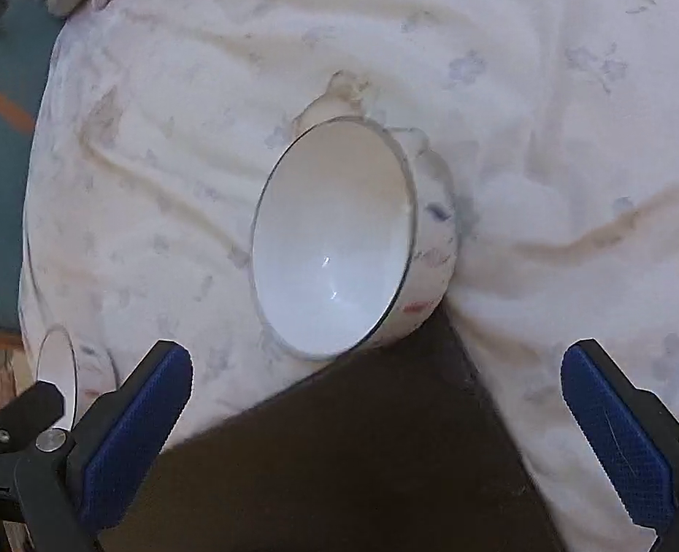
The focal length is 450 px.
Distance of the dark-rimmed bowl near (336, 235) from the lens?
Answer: 26.3 centimetres
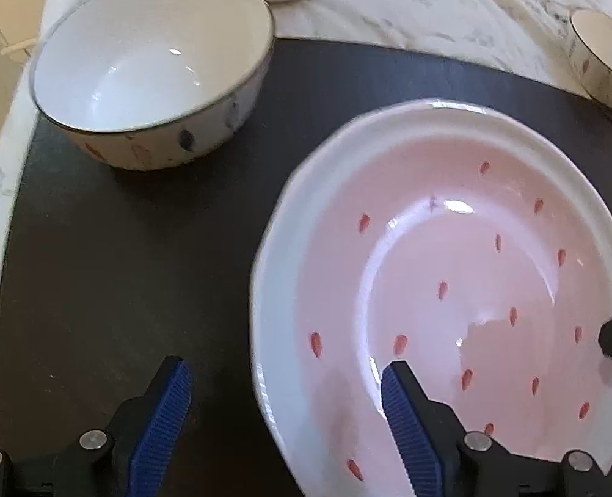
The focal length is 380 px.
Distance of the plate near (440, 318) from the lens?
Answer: 15.3 centimetres
